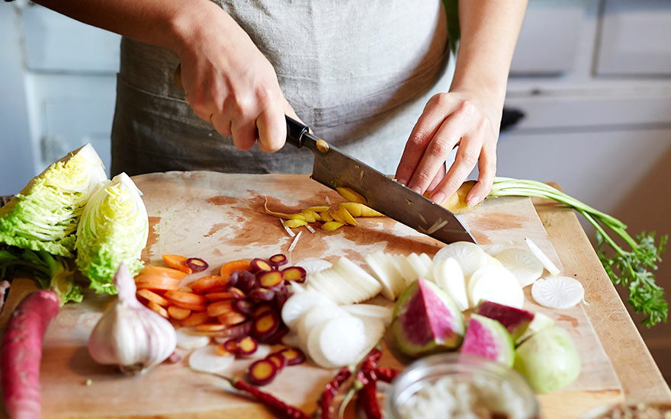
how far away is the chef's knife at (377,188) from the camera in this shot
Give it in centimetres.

Around 96.8 cm

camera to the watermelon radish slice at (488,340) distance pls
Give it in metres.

Around 0.758 m

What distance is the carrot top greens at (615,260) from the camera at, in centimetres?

Around 101.3 cm

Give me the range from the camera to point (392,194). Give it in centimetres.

Around 96.1 cm

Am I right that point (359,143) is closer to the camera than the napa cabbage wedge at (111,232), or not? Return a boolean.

False

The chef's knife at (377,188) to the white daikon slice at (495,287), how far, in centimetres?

Around 18.6 cm

